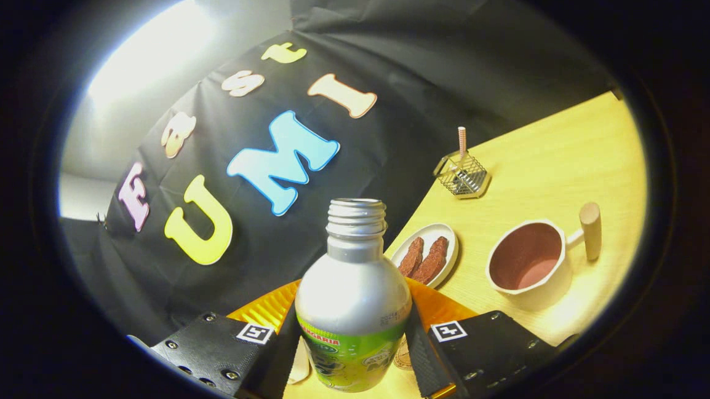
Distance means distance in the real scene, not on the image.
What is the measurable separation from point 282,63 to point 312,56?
0.495 feet

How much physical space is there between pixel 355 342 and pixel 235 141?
0.758m

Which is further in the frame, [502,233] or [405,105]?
[405,105]

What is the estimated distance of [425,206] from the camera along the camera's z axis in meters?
0.617

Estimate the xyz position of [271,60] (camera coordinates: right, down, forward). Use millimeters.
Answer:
(-411, -789, 700)

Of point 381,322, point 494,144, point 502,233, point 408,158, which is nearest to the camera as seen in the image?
point 381,322

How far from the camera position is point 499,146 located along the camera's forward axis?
43.6cm

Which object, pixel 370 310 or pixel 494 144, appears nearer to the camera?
pixel 370 310

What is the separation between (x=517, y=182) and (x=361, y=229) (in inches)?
14.69

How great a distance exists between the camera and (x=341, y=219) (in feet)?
0.314

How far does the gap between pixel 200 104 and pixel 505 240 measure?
3.611 feet

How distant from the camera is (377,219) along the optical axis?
9.8 cm

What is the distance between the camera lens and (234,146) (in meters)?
0.606

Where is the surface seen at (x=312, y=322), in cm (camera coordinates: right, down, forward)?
(-2.1, 7.1, 8.2)

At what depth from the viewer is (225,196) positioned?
57.6 centimetres

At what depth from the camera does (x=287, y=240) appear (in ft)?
1.931

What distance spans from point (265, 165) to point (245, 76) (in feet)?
1.890

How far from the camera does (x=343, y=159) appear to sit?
0.654 metres

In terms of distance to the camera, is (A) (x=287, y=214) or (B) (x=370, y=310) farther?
(A) (x=287, y=214)

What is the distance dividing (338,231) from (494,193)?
395 mm

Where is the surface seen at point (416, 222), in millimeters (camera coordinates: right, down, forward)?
(188, 79, 590)

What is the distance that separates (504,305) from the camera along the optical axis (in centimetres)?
16.3

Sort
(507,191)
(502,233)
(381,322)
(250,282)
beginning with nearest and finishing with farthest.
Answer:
(381,322)
(502,233)
(507,191)
(250,282)
